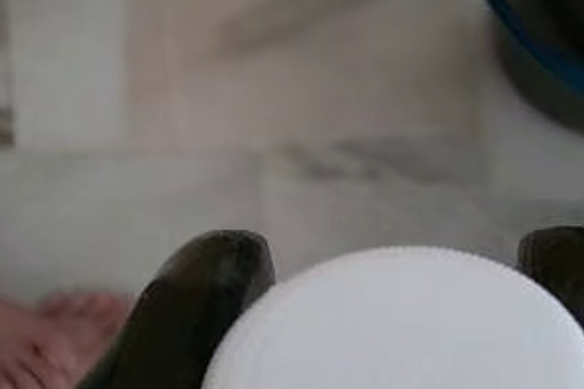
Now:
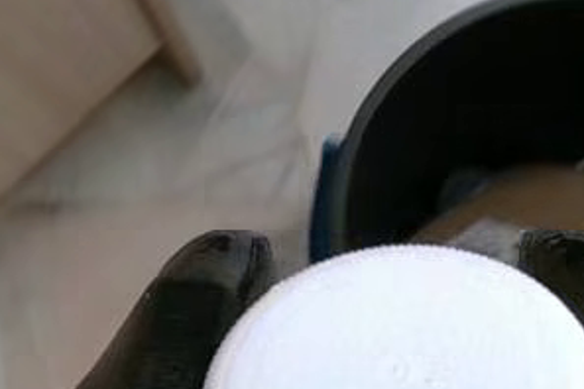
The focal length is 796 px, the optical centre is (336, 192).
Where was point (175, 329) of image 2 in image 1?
on the gripper
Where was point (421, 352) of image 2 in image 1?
moved
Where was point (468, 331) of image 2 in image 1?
moved
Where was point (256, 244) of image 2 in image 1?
on the gripper
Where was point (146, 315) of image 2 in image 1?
on the gripper
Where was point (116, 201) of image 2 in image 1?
out of view
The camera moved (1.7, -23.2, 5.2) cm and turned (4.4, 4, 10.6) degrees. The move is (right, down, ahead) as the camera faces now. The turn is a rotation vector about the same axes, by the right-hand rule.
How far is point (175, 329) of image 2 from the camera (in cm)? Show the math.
Same point in image 1: it moves with the camera, so can't triangulate
Estimated depth ≈ 6.9 cm
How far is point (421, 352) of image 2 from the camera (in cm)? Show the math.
Same point in image 1: it moved, so can't triangulate
Estimated depth ≈ 6.3 cm
